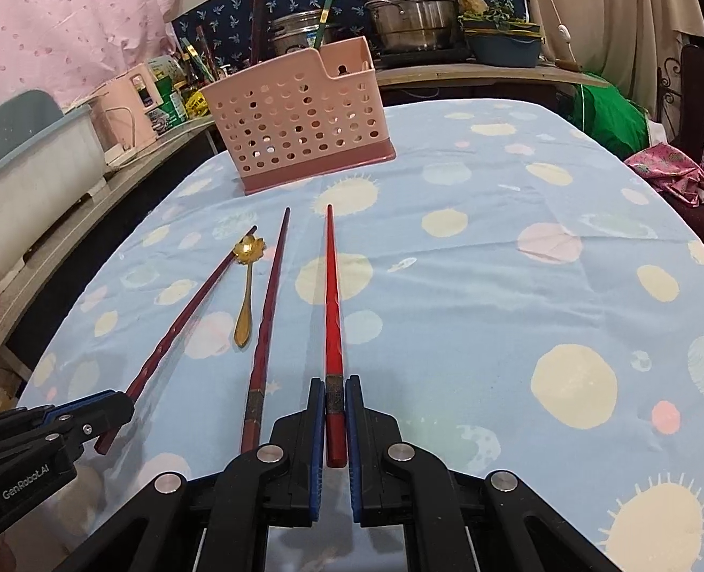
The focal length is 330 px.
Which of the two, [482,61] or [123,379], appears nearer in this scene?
[123,379]

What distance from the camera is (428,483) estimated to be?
6.4 cm

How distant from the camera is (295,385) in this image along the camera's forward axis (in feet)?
0.543

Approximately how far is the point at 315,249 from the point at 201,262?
11.6 centimetres

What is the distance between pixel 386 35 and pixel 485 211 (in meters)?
0.905

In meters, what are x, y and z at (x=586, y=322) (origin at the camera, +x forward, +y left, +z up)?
(0.147, -0.128, -0.017)

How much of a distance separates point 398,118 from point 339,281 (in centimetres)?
37.7

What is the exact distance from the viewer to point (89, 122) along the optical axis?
436 millimetres

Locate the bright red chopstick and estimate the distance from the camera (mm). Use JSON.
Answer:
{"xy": [331, 290], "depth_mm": 185}

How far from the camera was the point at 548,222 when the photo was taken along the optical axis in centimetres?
21.1

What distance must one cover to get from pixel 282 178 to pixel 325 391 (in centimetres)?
30.6

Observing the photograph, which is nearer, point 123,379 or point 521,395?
point 521,395

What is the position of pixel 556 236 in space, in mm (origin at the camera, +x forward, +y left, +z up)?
(199, -143, 37)

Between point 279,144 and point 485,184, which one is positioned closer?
point 485,184

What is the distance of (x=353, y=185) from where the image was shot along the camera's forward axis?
31.4cm

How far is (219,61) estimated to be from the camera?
1.133 m

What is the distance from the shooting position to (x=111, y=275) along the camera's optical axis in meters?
0.334

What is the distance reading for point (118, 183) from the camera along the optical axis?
460 mm
